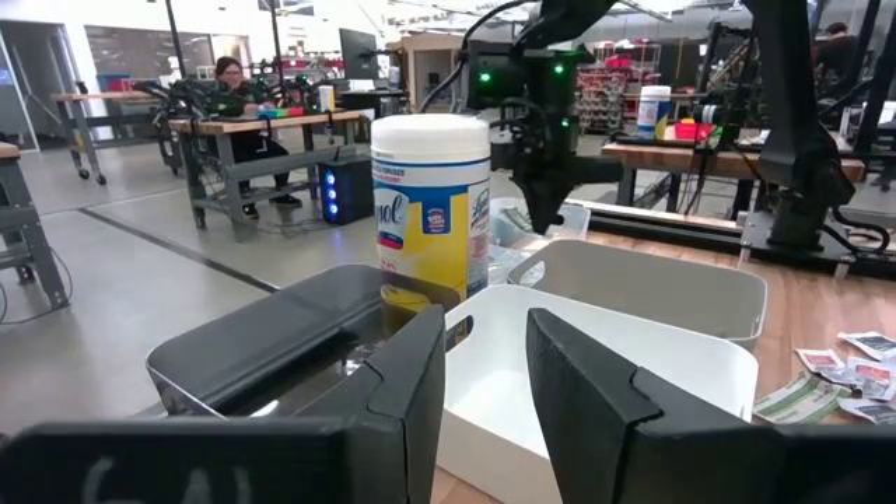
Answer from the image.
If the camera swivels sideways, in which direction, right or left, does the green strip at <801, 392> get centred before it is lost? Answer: Right
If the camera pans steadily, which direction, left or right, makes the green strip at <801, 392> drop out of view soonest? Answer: Left
